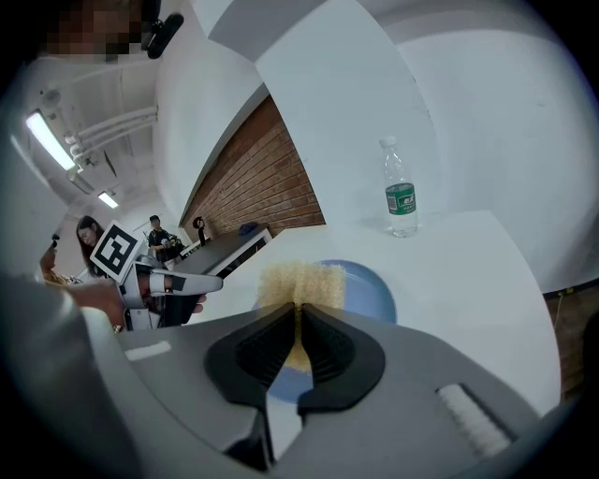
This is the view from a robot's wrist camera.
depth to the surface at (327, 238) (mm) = 466
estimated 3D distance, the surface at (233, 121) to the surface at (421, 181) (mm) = 888
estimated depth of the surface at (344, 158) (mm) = 387
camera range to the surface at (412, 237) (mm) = 281
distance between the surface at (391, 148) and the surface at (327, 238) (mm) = 316
